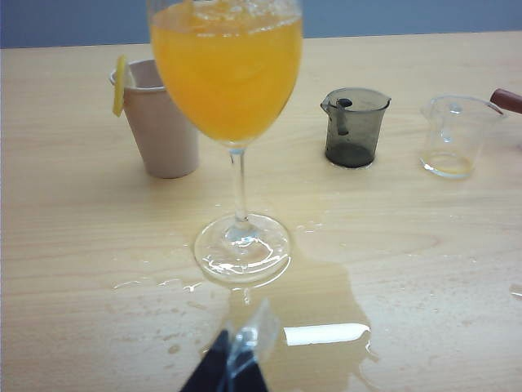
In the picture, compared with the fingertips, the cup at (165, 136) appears higher.
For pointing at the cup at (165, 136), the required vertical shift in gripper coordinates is down.
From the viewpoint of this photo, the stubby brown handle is 39.8 centimetres away.
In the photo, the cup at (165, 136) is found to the left of the gripper.
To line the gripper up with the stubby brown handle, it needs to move 26.1 centimetres right.
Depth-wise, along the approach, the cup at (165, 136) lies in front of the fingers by 24.2 centimetres.
